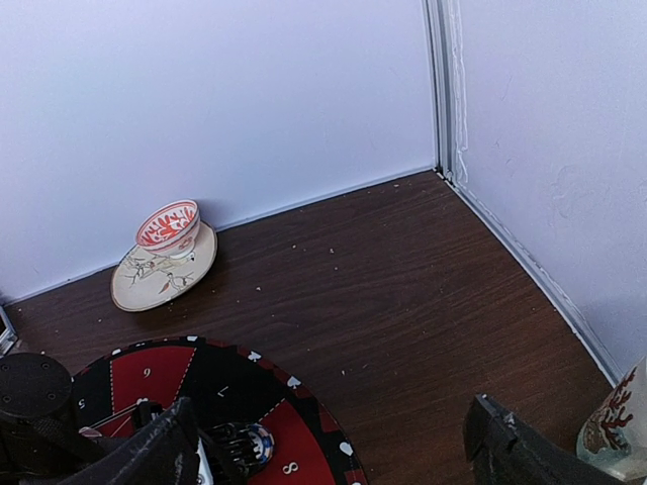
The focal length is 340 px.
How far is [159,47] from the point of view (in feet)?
1.29

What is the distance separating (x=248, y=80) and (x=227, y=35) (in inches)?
2.95

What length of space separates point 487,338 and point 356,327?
144 mm

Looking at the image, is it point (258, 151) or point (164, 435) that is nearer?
point (164, 435)

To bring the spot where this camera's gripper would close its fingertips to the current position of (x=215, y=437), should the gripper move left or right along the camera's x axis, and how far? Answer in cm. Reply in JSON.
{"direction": "left", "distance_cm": 6.5}

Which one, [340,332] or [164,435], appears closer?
[164,435]

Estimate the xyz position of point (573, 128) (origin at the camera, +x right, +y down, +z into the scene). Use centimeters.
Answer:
(26.5, -12.0, 29.2)

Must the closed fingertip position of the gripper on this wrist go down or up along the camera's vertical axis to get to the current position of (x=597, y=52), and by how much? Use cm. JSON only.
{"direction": "up", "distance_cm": 23.0}

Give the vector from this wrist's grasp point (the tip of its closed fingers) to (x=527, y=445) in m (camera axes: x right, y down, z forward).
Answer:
(0.044, -0.007, -0.032)

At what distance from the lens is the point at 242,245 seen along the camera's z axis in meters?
0.53

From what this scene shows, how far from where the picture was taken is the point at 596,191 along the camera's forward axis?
11.26 inches

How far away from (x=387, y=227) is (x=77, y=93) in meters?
0.52

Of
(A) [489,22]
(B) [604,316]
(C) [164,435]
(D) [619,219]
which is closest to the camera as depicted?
(C) [164,435]

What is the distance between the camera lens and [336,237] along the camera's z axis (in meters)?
0.50

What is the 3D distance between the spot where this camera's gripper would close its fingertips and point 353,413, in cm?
23.2

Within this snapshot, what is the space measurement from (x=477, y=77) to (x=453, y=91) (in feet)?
0.23

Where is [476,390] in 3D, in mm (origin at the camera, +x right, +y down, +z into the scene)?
(141, 143, 284)

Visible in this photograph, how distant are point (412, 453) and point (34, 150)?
676 mm

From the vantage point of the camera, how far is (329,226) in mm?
520

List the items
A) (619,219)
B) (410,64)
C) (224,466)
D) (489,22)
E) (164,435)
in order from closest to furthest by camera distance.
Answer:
(164,435), (224,466), (619,219), (489,22), (410,64)

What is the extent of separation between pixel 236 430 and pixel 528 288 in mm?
347

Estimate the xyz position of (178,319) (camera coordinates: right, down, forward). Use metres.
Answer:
(-0.205, 0.109, 0.431)

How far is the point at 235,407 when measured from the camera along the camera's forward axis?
31.7 centimetres

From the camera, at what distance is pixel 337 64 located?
0.47m

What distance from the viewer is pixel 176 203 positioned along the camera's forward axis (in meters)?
0.54

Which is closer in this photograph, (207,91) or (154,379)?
(154,379)

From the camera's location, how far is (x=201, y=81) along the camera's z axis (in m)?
0.44
